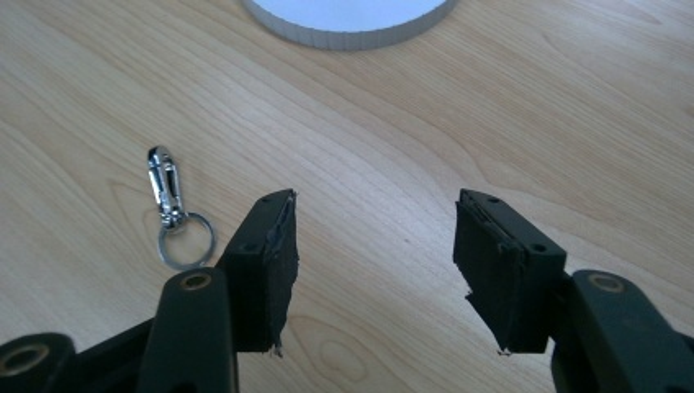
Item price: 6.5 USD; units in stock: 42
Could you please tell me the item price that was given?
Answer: 6.5 USD
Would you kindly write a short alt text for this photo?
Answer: Two black gripper fingers reach over a tabletop with a small metal item to the left and a round pale object at the top.
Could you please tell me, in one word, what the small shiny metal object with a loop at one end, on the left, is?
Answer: Keychain
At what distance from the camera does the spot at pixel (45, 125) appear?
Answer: 21.6 centimetres
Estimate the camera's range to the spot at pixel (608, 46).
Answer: 22.3 centimetres
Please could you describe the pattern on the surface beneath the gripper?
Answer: It has a light brown wood-grain pattern with flowing lines.
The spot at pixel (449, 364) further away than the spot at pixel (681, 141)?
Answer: no
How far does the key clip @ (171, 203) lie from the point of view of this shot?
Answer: 18.8 centimetres
